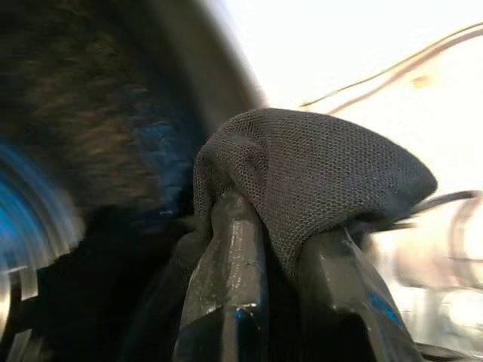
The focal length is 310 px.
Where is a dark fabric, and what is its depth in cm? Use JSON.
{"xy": [312, 171], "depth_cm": 7.1}
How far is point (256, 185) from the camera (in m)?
0.085
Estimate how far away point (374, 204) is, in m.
0.069
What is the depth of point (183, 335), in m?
0.058
